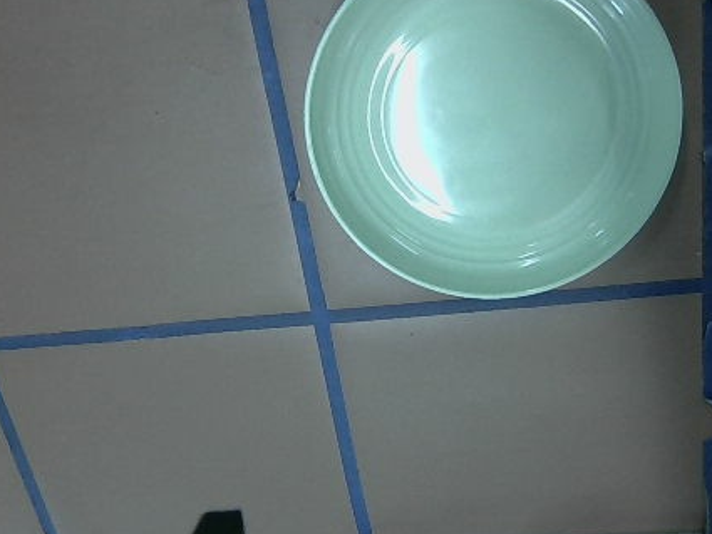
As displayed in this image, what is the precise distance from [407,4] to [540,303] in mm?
196

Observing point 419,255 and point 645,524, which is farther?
point 645,524

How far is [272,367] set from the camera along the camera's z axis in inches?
20.62

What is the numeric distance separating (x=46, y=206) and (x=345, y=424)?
0.238 meters

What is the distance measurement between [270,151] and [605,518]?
33.8 centimetres

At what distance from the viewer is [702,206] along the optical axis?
17.05 inches

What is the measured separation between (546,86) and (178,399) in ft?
1.055

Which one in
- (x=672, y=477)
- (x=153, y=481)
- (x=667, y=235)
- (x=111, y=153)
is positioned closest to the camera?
(x=667, y=235)

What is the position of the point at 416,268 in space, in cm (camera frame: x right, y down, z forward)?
(3.6, 0.1, 46.0)

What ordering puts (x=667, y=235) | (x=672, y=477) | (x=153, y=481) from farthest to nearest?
(x=153, y=481), (x=672, y=477), (x=667, y=235)

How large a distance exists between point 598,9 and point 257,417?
1.119ft

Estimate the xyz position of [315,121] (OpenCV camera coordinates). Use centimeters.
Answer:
(-2.2, -8.1, 43.0)

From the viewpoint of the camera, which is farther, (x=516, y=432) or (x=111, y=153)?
(x=516, y=432)

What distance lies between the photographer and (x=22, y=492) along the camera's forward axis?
602 millimetres

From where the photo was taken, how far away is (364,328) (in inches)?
19.74

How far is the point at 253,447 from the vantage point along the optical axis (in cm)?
55.3

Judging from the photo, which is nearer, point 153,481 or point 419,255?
point 419,255

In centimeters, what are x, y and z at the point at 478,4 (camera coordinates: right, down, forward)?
(6.4, -13.9, 40.3)

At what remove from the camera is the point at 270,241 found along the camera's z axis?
1.594ft

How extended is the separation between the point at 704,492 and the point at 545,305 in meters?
0.179

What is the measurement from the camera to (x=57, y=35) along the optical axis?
45.2 centimetres

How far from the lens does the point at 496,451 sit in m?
0.524

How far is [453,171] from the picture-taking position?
443 mm
